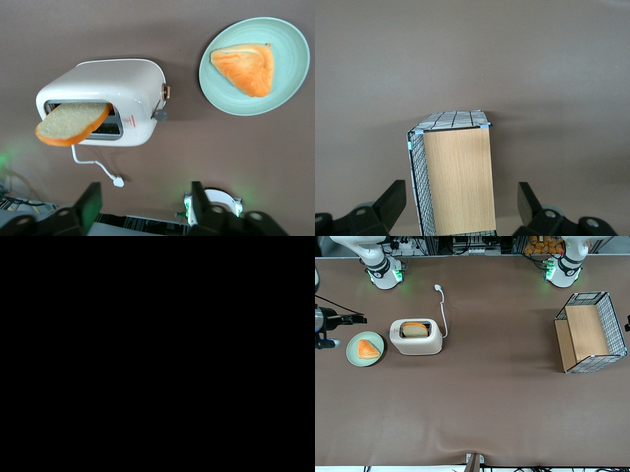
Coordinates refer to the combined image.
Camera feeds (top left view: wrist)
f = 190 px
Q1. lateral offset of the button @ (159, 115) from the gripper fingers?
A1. Right by 9 mm

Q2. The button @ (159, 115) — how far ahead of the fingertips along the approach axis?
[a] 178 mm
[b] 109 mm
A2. [a]

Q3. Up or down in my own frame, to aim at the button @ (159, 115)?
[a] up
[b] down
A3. [a]

